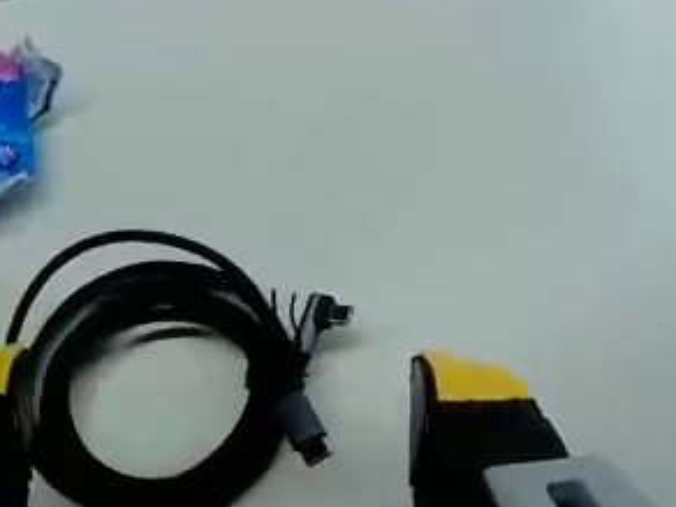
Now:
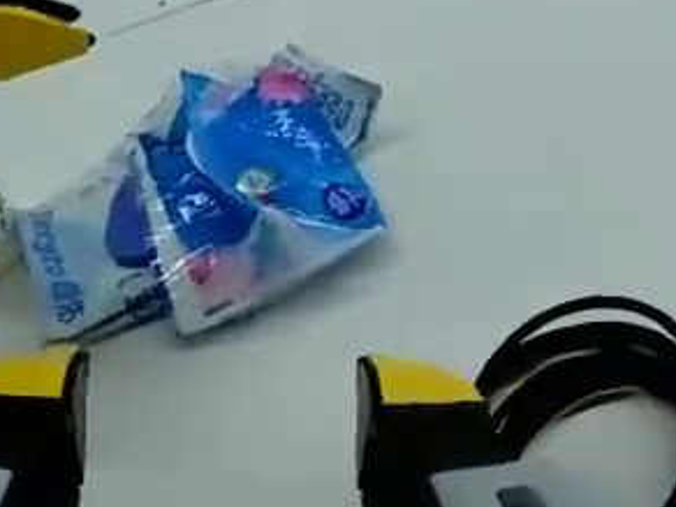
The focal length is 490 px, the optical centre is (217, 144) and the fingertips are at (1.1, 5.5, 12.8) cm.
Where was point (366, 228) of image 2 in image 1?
[14, 174]
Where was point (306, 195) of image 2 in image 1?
out of view
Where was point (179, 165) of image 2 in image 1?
out of view
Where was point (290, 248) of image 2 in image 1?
out of view
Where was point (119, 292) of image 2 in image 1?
out of view
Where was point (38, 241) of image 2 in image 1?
out of view
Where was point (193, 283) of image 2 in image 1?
out of view
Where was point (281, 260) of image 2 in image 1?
out of view
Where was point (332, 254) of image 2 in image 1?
out of view
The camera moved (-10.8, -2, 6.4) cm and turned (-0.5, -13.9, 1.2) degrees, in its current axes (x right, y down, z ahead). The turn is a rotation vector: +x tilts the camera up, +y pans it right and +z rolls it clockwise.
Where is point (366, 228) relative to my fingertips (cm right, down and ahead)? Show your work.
Match in image 1: (14, 174)
Lens distortion: too large to triangulate
Estimated depth ≈ 19.7 cm
Right of the camera ≈ 6.3 cm
Down from the camera ≈ 3.5 cm
From the fingertips = (right, down, depth) - fingertips = (6.3, 3.5, 19.7) - (1.1, 5.5, 12.8) = (5.2, -2.0, 6.9) cm
Between the fingers? no
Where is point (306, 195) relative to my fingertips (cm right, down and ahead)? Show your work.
Match in image 1: out of view, so can't triangulate
Estimated depth ≈ 21.5 cm
Right of the camera = (x - centre x) × depth / focal length = (306 - 217) × 21.5 / 490 = 3.9 cm
Down from the camera = (y - centre y) × depth / focal length = (195 - 144) × 21.5 / 490 = 2.2 cm
From the fingertips = (right, down, depth) - fingertips = (3.9, 2.2, 21.5) - (1.1, 5.5, 12.8) = (2.8, -3.3, 8.7) cm
Between the fingers? no
